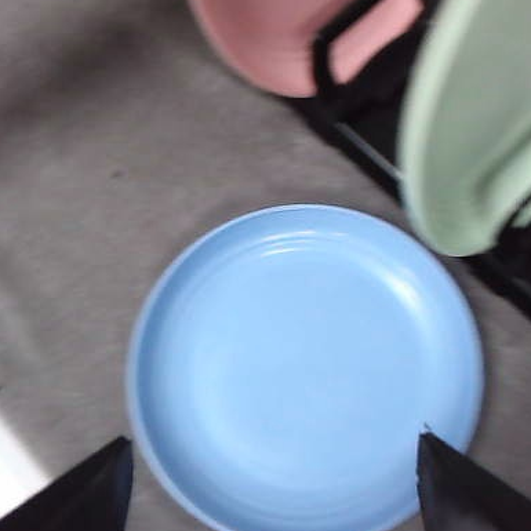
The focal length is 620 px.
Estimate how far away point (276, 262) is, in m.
0.394
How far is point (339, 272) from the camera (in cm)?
38.9
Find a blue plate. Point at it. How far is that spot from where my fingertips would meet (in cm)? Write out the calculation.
Where the fingertips would meet: at (276, 456), depth ≈ 12.3 cm
Blue plate: at (302, 342), depth ≈ 38.1 cm
Ahead = object depth - fingertip depth = 38.1 - 12.3 = 25.8 cm
Right of the fingertips ≈ 1.8 cm
Down from the fingertips ≈ -0.8 cm
Distance = √(ahead² + right² + down²) = √(25.8² + 1.8² + (-0.8)²) = 25.9 cm
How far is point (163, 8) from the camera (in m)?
0.457
